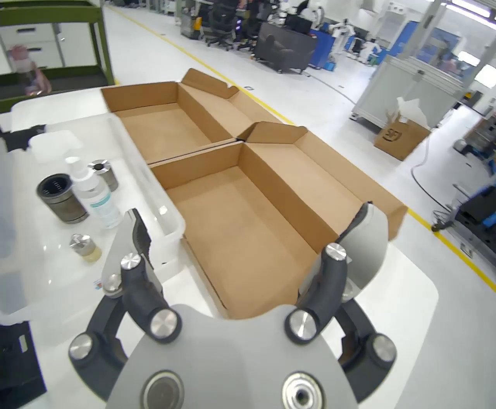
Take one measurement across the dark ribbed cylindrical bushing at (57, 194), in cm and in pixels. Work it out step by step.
True span ≈ 8.1 cm
Edges: (48, 176), (71, 223)
Apparent span = √((71 - 48)² + (223 - 176)²) = 52 px
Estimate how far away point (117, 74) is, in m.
1.868
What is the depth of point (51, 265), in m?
0.258
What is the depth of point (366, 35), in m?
5.156
